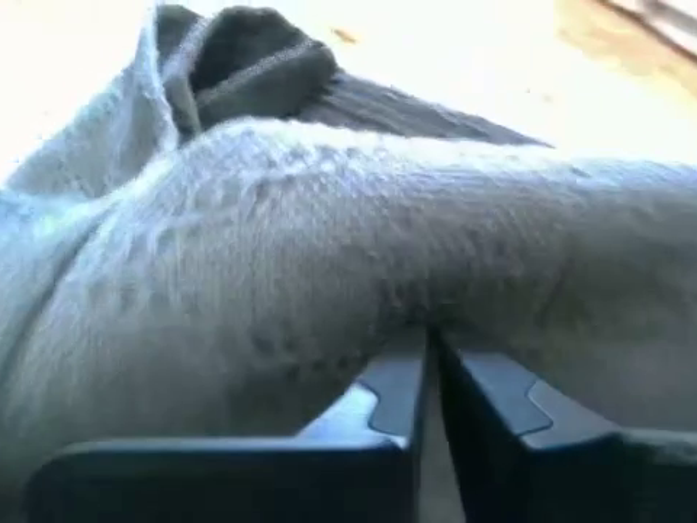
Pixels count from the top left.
Is the camera more than 5 cm away from the towel at column 405, row 231?
Options: No | Yes
Yes
From the camera, how far is pixel column 562, row 118?
Options: 17.2 cm | 9.6 cm
17.2 cm
Can you measure the towel at column 405, row 231 to pixel column 141, row 225?
Options: 6.7 cm | 10.5 cm | 4.3 cm
6.7 cm
how far between pixel column 340, row 53 and pixel column 77, row 279
Options: 16.5 cm | 11.2 cm
16.5 cm
How far do you reckon pixel column 562, row 118 is from pixel column 683, row 183?
Options: 13.7 cm | 7.5 cm
7.5 cm
What's the camera's distance to pixel column 141, row 225?
Options: 12.2 cm | 3.2 cm | 6.2 cm | 24.0 cm
12.2 cm
Need depth of pixel column 340, row 53 from the camera.
Options: 34.1 cm | 15.6 cm | 23.0 cm | 10.5 cm
23.0 cm
Hey, which is nearer the camera, pixel column 77, row 279 or pixel column 328, row 488?
Options: pixel column 77, row 279 | pixel column 328, row 488
pixel column 328, row 488
